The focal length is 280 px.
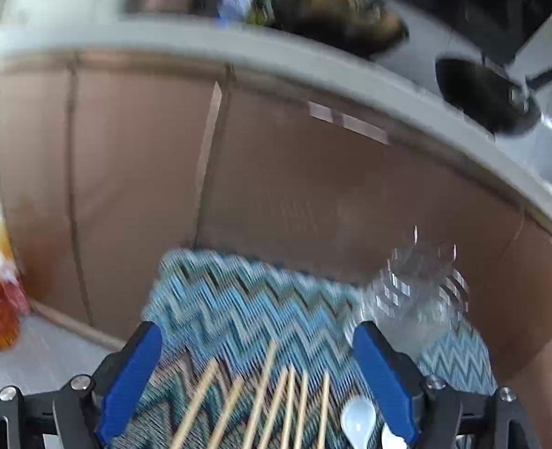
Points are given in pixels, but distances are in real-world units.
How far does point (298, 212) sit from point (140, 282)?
0.349 m

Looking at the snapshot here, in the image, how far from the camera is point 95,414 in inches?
2.18

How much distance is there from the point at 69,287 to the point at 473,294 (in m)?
0.936

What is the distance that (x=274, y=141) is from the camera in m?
0.372

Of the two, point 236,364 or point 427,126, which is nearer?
point 236,364

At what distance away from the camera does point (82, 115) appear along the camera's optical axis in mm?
353

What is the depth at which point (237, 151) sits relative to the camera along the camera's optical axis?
1.253ft

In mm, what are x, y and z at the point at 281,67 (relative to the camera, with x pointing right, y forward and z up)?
(10, 316, 197)

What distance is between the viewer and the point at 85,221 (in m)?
0.452

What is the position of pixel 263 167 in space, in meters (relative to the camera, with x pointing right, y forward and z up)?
(-0.017, 0.392, 0.079)

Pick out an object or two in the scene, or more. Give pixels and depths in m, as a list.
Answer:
- white spoon (359, 416): 0.260 m
- zigzag-patterned cloth (243, 314): 0.369 m

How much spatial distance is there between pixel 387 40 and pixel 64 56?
604mm

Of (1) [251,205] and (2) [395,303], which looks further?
(1) [251,205]

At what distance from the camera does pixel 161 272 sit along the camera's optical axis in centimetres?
39.1

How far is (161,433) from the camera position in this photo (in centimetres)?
20.0

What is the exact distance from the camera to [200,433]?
0.703 feet

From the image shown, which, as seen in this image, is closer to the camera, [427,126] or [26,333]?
[427,126]

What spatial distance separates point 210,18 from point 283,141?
0.799ft
